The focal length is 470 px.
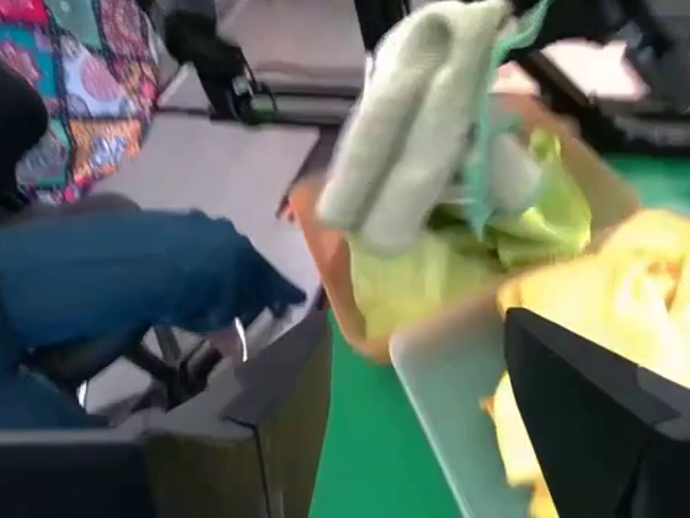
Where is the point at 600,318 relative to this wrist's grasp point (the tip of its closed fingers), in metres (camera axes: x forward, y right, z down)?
(0.168, 0.140, 0.018)

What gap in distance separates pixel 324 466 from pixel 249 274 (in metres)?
0.434

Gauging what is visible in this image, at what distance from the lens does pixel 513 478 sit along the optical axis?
28.1 cm

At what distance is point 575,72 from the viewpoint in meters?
0.518

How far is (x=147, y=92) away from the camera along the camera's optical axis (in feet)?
7.574

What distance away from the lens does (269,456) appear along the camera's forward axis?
0.205 feet

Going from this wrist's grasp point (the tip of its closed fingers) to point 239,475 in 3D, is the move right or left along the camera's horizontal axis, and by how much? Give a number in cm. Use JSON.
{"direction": "left", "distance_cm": 2.8}

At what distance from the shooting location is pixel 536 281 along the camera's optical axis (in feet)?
1.039

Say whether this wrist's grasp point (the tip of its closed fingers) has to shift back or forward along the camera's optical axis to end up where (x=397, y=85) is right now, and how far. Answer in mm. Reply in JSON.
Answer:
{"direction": "forward", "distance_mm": 134}

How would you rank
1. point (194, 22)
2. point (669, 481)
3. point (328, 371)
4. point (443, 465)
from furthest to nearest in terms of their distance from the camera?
point (194, 22), point (443, 465), point (328, 371), point (669, 481)

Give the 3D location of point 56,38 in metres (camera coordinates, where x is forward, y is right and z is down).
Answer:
(1.872, -1.125, -0.864)

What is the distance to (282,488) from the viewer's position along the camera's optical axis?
2.68 inches

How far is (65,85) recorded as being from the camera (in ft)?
6.319

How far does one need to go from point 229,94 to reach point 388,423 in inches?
18.09

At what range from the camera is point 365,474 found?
1.146 feet

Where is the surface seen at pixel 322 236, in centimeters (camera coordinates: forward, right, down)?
(41.1, -1.9, -1.9)

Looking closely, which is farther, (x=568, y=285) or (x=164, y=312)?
(x=164, y=312)

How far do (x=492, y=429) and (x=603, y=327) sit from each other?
0.120m

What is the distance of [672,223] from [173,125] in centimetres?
223.3

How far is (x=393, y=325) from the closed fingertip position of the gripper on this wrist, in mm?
267

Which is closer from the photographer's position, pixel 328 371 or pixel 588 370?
pixel 588 370

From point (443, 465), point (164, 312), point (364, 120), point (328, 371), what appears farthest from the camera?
point (164, 312)

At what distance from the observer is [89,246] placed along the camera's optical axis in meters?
0.709

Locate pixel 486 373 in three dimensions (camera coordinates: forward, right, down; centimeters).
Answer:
(36.8, 11.4, 9.2)

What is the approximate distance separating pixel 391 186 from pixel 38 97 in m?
0.849

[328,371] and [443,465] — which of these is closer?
[328,371]

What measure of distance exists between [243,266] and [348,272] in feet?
1.244
